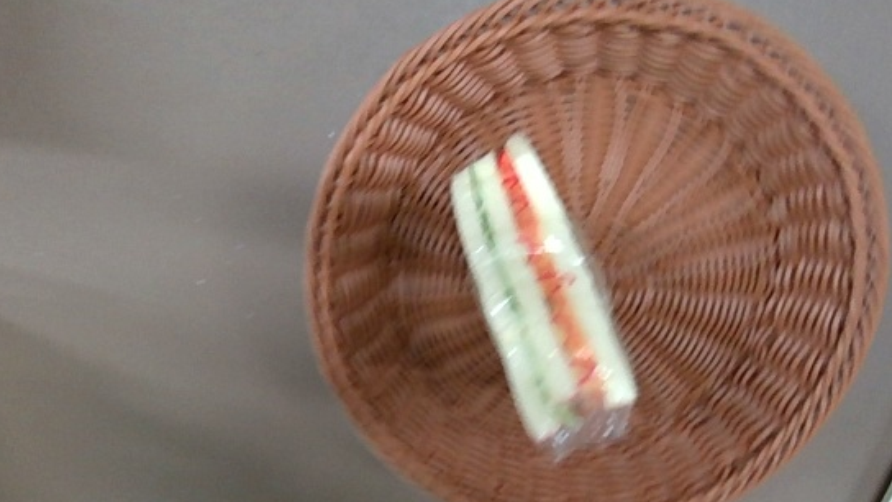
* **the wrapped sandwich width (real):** 2.1 in.
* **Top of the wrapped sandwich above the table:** 5.1 in.
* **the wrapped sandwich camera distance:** 10.6 in.
